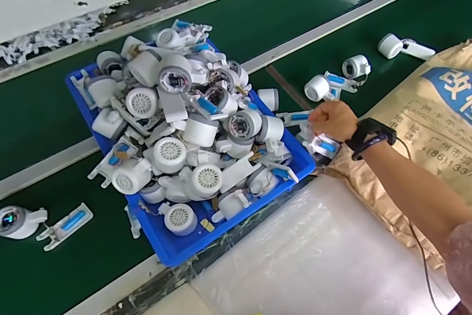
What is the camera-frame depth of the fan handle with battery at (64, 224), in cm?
56.4
